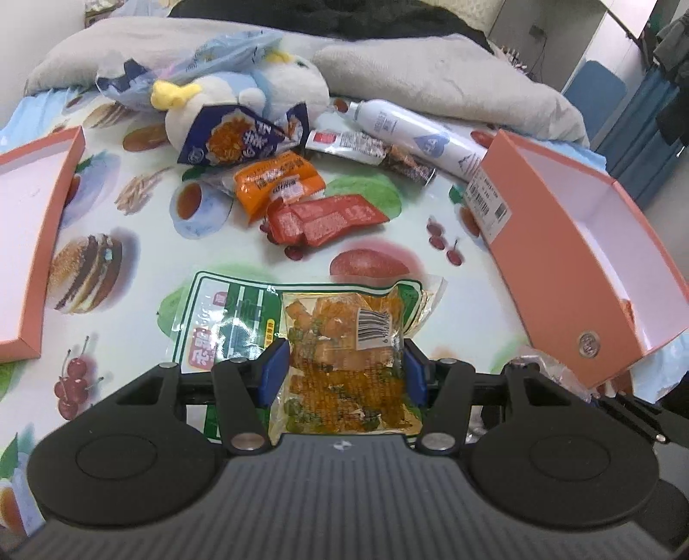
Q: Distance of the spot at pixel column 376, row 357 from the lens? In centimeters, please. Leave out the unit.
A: 14.0
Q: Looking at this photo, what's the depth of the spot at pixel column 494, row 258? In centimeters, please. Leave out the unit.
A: 36.6
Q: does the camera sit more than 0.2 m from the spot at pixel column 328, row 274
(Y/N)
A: Y
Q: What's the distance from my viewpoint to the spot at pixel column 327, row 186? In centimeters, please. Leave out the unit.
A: 36.4
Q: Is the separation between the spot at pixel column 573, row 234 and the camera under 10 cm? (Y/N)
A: N
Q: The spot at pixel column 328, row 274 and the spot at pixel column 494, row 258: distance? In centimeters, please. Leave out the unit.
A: 21.2
